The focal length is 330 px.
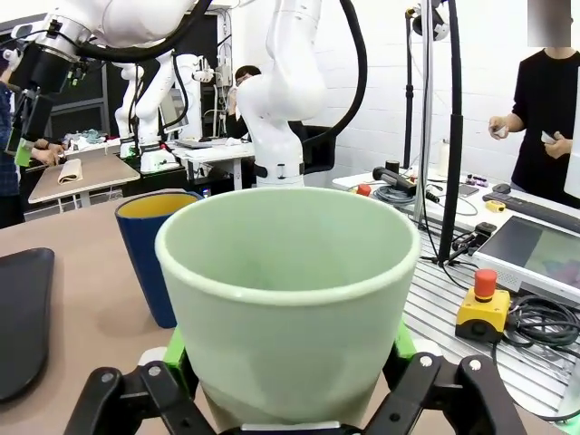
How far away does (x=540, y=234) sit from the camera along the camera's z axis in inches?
25.79

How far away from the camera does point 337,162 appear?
3.421 metres

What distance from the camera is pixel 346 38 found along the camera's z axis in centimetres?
281.5

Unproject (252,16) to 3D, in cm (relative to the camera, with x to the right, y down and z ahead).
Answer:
(-49.3, -282.1, 383.1)

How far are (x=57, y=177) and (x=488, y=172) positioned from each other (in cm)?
295.8

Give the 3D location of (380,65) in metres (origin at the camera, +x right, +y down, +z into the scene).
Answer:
(0.813, -1.408, 2.609)

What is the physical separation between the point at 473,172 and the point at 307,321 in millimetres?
2566

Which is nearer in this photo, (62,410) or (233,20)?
(62,410)

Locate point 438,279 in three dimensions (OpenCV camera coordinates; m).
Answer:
(0.309, 0.114, 0.626)

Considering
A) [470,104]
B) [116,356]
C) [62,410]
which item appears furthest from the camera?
[470,104]

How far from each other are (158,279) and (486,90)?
2462 millimetres

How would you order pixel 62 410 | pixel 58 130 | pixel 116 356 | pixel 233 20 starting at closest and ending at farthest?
pixel 62 410 → pixel 116 356 → pixel 58 130 → pixel 233 20

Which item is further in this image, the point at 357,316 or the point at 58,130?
the point at 58,130

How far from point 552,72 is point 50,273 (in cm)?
166.2

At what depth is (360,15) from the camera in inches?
102.08

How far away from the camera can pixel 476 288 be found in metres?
0.439

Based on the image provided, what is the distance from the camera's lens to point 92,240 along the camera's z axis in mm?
497

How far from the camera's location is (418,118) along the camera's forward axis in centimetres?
239.2

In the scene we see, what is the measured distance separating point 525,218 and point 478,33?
1867 millimetres

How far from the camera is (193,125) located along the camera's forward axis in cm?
295.2

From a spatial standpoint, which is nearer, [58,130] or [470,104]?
[470,104]

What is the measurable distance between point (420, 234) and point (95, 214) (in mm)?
811

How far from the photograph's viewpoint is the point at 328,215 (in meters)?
0.134
